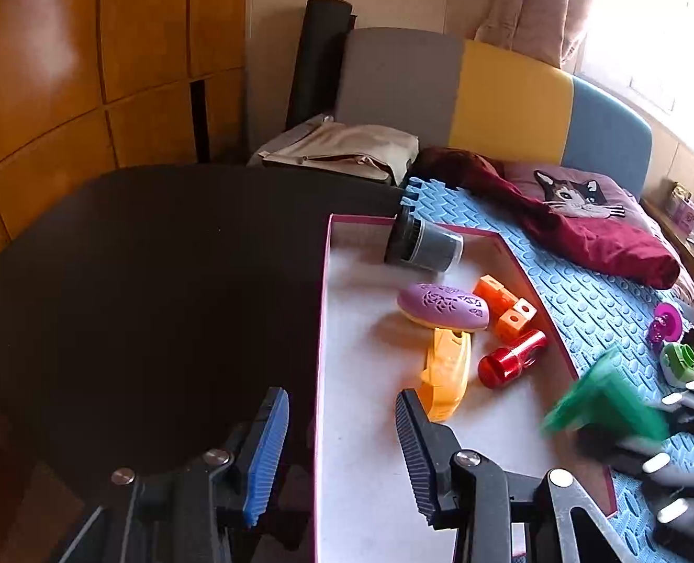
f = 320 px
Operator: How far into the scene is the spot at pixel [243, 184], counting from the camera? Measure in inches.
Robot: 18.5 inches
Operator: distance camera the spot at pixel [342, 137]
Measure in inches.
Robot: 28.0 inches
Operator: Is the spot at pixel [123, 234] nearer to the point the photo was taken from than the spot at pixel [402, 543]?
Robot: no
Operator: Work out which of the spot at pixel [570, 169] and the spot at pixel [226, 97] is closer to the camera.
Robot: the spot at pixel [570, 169]
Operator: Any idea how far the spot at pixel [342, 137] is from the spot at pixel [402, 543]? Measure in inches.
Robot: 29.8 inches
